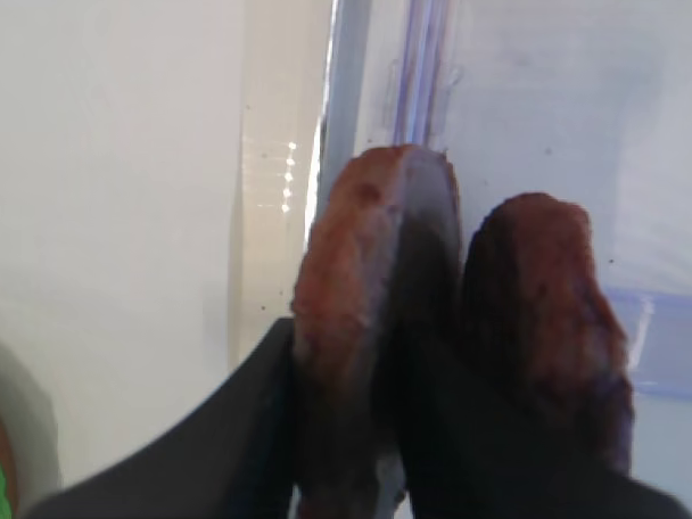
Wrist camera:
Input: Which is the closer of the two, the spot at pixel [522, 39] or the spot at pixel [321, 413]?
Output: the spot at pixel [321, 413]
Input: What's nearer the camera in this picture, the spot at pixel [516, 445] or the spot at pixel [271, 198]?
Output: the spot at pixel [516, 445]
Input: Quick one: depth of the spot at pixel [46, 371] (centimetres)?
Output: 18.9cm
